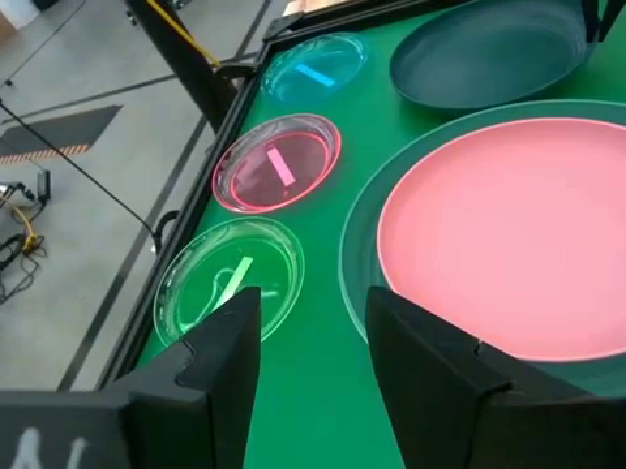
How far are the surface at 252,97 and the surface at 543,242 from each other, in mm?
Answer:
They're about 438 millimetres apart.
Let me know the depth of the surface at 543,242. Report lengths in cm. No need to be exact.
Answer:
Estimated at 29 centimetres.
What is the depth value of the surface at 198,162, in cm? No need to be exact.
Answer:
About 208 centimetres from the camera.
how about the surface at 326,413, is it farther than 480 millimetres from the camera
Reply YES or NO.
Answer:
NO
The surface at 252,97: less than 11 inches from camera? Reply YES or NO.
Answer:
NO
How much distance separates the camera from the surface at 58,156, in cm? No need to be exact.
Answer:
The surface at 58,156 sits about 273 centimetres away.
